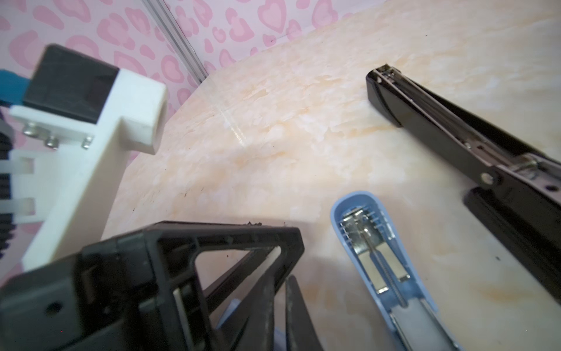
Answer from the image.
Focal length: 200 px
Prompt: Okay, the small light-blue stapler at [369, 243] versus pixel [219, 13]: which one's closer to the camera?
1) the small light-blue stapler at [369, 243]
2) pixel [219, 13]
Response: 1

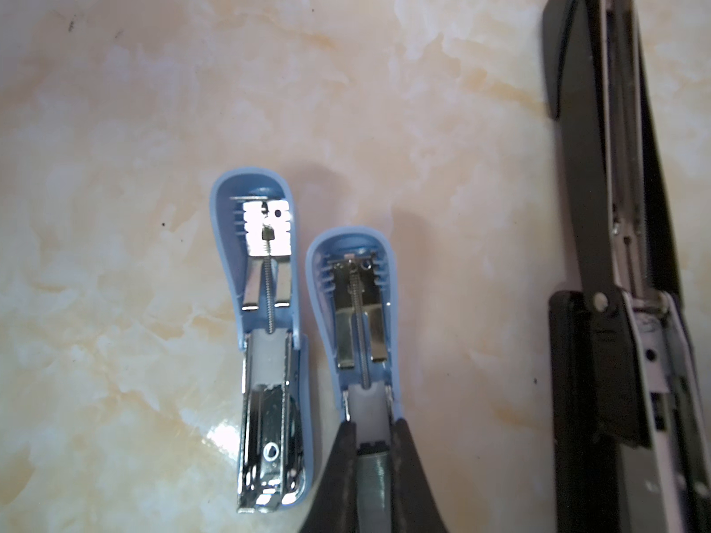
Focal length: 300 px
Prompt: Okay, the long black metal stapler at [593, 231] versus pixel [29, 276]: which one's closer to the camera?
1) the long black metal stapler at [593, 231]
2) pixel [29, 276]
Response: 1

